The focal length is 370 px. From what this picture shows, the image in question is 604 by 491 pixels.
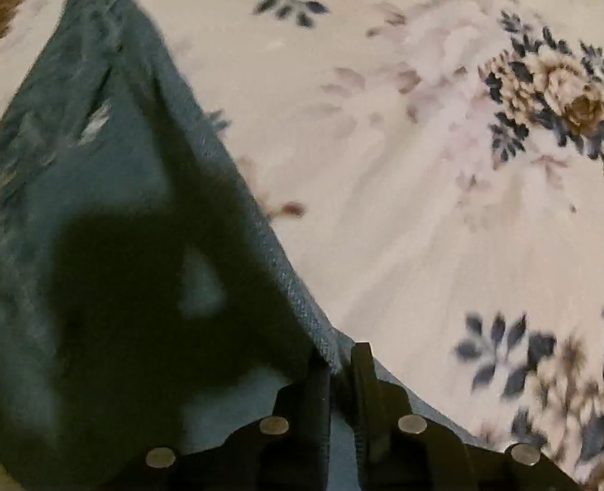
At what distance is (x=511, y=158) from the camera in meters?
0.261

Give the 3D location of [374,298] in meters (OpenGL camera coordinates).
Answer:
(0.049, -0.036, -0.241)

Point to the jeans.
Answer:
[52, 186]

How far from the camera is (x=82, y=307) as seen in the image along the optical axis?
18.1 centimetres

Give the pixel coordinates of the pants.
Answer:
[82,234]

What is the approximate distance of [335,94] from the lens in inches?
10.31

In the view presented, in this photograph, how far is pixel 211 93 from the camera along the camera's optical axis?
0.259 metres

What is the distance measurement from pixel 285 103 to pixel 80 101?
15.4 cm

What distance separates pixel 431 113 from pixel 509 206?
0.323 ft

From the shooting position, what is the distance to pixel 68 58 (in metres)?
0.209

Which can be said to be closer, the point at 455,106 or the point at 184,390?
the point at 184,390

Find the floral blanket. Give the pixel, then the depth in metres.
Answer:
(453, 103), 0.266 metres

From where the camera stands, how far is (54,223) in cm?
19.2

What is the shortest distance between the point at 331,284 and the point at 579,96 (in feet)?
1.117

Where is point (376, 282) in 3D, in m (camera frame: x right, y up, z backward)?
(0.051, -0.025, -0.242)

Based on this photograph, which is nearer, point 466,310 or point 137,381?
point 137,381

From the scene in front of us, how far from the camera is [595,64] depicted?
300mm

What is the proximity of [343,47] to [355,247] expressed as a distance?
0.551 ft

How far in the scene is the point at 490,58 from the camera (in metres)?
0.280
